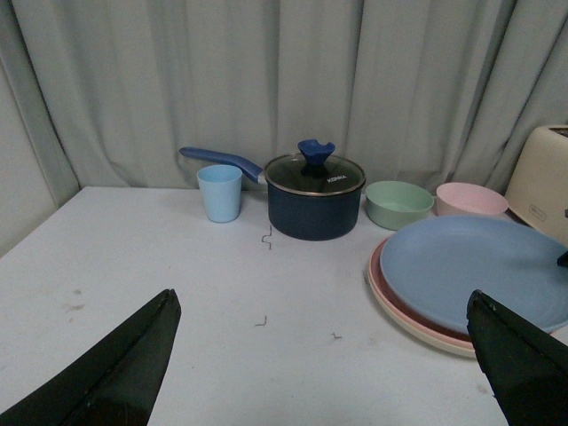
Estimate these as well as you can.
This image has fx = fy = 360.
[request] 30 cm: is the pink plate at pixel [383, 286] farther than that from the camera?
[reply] yes
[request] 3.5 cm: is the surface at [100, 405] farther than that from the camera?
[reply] yes
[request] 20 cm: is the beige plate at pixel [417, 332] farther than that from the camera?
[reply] yes
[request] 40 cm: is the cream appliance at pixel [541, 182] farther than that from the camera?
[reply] yes
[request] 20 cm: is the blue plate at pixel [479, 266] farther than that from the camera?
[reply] yes
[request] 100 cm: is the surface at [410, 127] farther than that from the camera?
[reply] no
